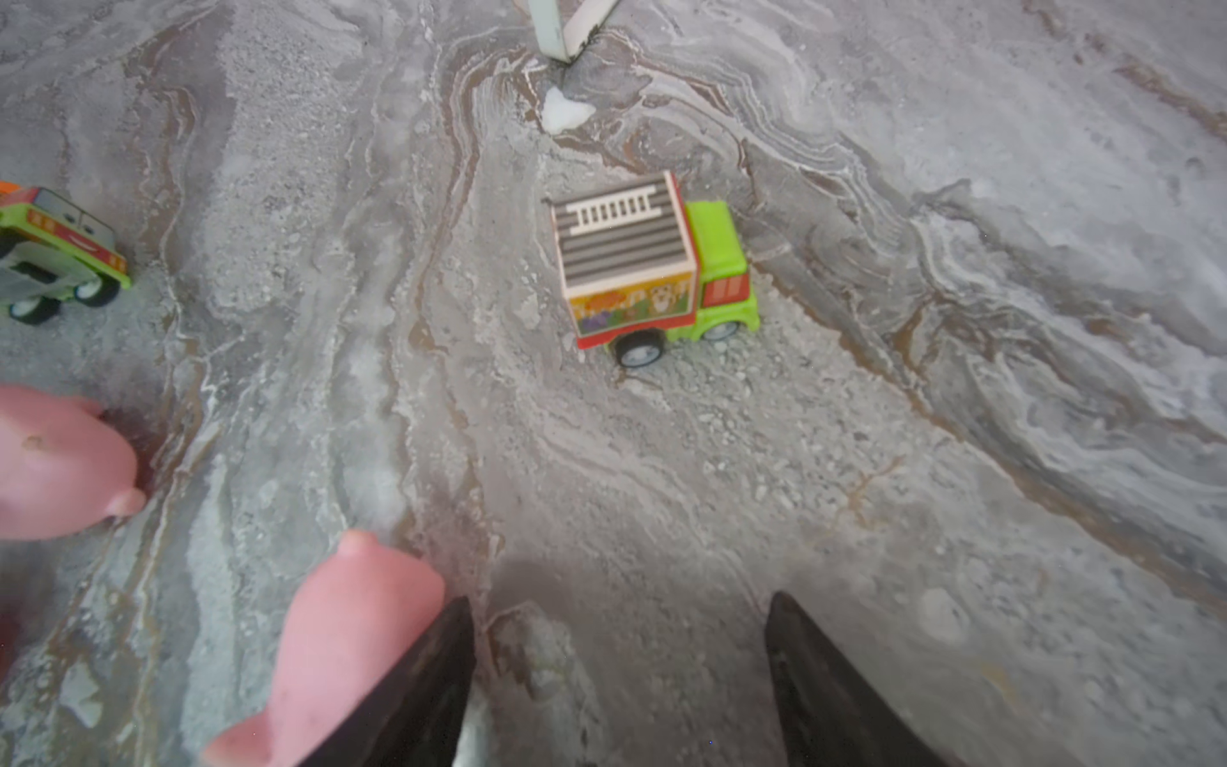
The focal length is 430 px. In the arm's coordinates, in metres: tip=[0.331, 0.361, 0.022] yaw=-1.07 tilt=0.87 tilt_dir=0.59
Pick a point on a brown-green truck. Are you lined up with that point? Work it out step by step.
Brown-green truck: pixel (654, 266)
Where the gripper would land, going straight down: (619, 618)
Error right in the picture ≈ 0.010 m
Error up in the picture ≈ 0.065 m
Picture right, in the arm's axes = (cos(yaw), sin(yaw)) = (cos(-1.07), sin(-1.07)) = (0.480, -0.877)
Picture up, in the arm's axes = (-sin(yaw), cos(yaw)) = (0.877, 0.480)
Move = error right × picture right + error up × picture up = 0.010 × (0.480, -0.877) + 0.065 × (0.877, 0.480) = (0.062, 0.022) m
New position = tip + move = (0.331, 0.361) + (0.062, 0.022) = (0.393, 0.383) m
Distance to move = √(0.062² + 0.022²) = 0.066 m
Lined up (within 0.02 m)? 0.066 ≥ 0.02, so no
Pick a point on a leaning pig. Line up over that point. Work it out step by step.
Leaning pig: pixel (352, 638)
Where the gripper would land, going straight down: (619, 618)
Error right in the picture ≈ -0.052 m
Error up in the picture ≈ -0.003 m
Picture right, in the arm's axes = (cos(yaw), sin(yaw)) = (cos(-1.07), sin(-1.07)) = (0.480, -0.877)
Picture up, in the arm's axes = (-sin(yaw), cos(yaw)) = (0.877, 0.480)
Move = error right × picture right + error up × picture up = -0.052 × (0.480, -0.877) + (-0.003) × (0.877, 0.480) = (-0.028, 0.044) m
New position = tip + move = (0.331, 0.361) + (-0.028, 0.044) = (0.303, 0.405) m
Distance to move = √((-0.028)² + 0.044²) = 0.052 m
Lined up before moving (within 0.02 m)? 0.052 ≥ 0.02, so no
